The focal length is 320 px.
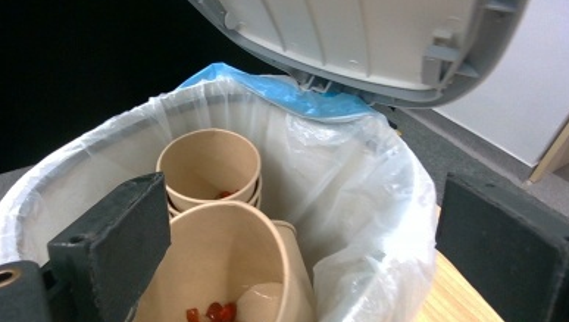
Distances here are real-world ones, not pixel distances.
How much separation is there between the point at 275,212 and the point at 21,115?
0.621m

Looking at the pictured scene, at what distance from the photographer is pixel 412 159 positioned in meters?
0.182

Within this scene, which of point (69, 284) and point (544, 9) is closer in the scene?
point (69, 284)

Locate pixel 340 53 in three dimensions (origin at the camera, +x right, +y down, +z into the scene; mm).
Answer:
(34, -65, 195)

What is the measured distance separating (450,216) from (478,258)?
0.042 ft

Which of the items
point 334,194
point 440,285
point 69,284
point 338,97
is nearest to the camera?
point 69,284

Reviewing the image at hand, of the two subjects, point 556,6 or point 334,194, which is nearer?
point 334,194

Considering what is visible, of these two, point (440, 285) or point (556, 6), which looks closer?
point (440, 285)

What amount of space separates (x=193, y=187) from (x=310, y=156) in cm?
10.2

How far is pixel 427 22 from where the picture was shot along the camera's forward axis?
13.6 centimetres

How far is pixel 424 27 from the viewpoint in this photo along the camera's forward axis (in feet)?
0.458

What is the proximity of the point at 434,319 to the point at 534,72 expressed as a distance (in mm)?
1252

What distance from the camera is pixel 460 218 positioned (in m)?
0.085

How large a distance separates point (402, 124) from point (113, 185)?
5.443 feet

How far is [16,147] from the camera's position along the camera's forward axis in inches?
25.93

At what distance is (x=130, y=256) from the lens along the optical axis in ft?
0.232

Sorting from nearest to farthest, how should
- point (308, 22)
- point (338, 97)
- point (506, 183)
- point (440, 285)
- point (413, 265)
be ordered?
point (413, 265), point (308, 22), point (338, 97), point (440, 285), point (506, 183)

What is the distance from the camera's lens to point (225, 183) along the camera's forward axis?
0.907ft

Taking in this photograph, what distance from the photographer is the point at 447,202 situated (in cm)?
9.0

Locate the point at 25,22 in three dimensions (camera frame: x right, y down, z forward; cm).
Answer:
(-44.2, -23.6, 53.4)

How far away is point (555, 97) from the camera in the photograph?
1.183m

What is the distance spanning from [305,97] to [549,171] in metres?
1.583

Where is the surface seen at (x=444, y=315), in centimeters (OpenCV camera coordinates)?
(17.7, 17.0, 35.2)
